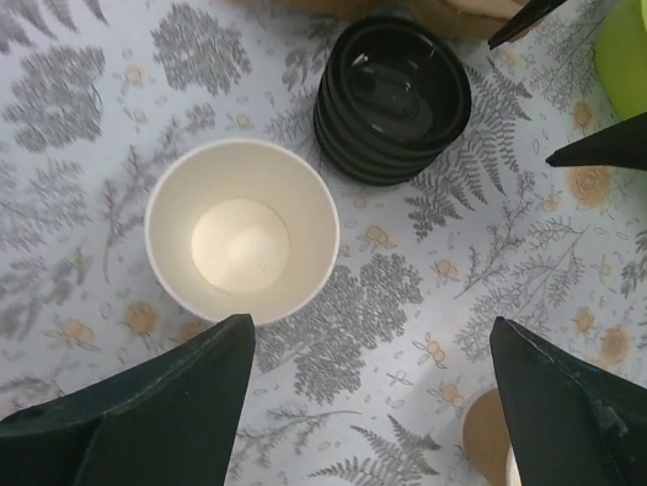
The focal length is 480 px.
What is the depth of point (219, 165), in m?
0.23
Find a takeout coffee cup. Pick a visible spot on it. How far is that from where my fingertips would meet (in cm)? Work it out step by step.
Where the fingertips would meet: at (372, 328), depth ≈ 14.9 cm
Takeout coffee cup: at (242, 223), depth ≈ 30.1 cm
Ahead = object depth − fingertip depth = 30.1 − 14.9 = 15.2 cm
Right of the fingertips ≈ -8.2 cm
Down from the fingertips ≈ -4.7 cm
Straight-line distance = √(ahead² + right² + down²) = √(15.2² + (-8.2)² + (-4.7)²) = 17.9 cm
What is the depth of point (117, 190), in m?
0.30
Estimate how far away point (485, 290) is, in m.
0.37
